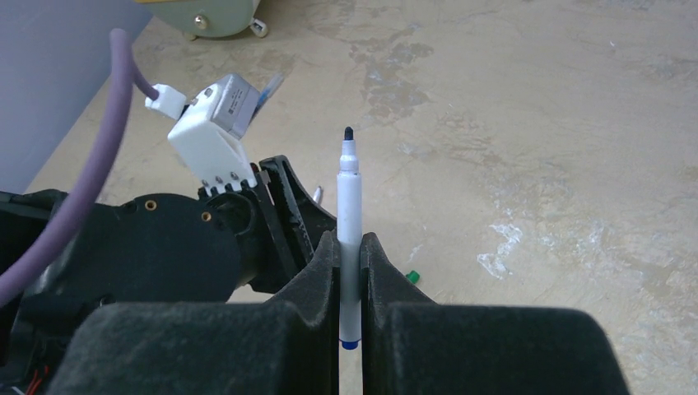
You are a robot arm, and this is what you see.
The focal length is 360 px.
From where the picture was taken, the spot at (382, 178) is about 440 mm away.
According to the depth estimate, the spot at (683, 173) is 354 mm from the camera.
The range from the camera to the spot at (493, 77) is 457 mm.
